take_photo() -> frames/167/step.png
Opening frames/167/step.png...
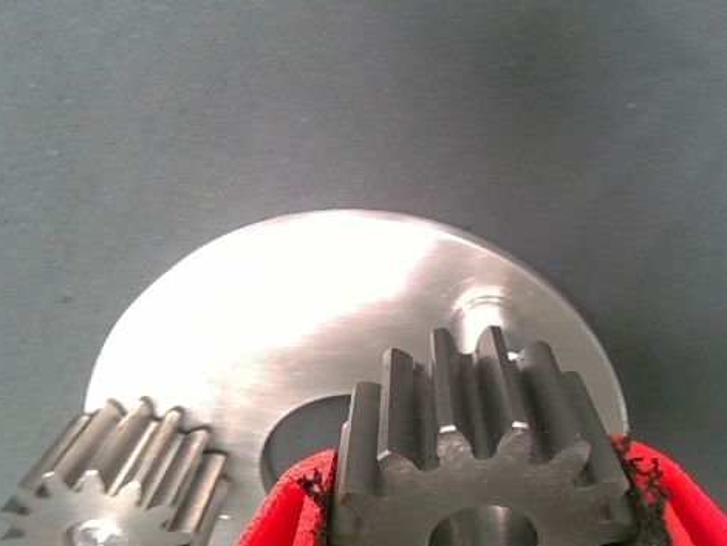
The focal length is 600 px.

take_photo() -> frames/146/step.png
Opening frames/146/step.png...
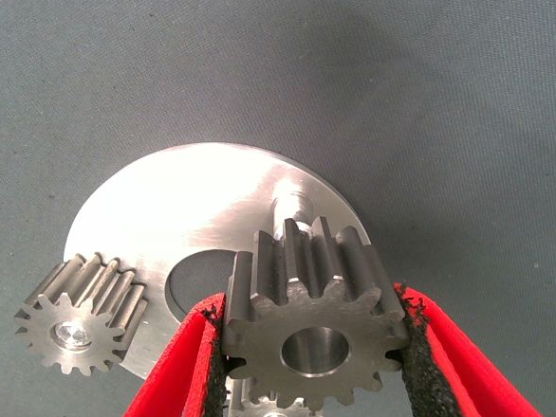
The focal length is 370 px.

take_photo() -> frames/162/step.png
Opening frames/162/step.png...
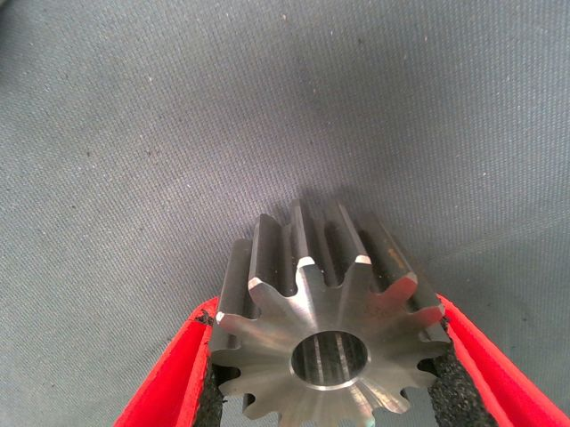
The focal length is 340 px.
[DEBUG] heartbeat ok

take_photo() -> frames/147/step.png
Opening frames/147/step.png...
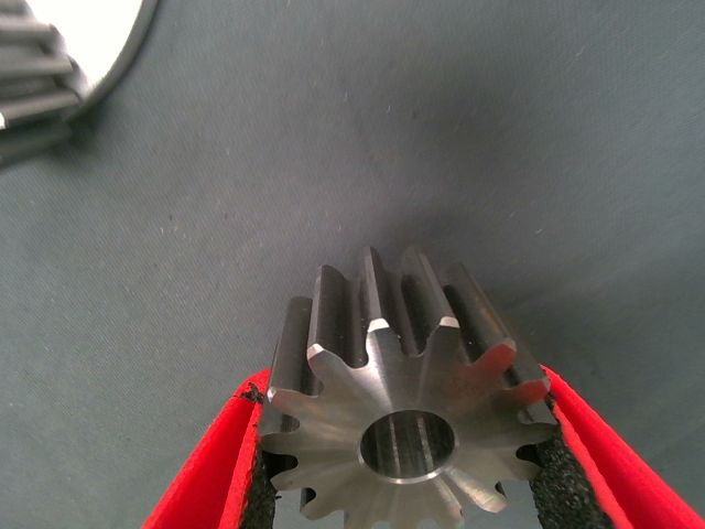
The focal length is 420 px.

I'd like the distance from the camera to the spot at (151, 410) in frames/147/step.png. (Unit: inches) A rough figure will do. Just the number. 6
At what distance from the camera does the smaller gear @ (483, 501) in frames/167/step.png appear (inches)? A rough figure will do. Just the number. 3
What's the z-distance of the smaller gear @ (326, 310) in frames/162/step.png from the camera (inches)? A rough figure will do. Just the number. 3
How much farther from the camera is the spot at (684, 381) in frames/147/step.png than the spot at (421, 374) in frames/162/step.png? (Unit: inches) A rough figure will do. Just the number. 3
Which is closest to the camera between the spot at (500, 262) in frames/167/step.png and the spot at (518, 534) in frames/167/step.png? spot at (518, 534) in frames/167/step.png
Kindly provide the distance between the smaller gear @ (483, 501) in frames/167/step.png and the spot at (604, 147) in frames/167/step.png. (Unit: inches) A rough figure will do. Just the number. 3
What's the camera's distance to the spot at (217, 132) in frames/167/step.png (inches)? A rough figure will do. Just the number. 5
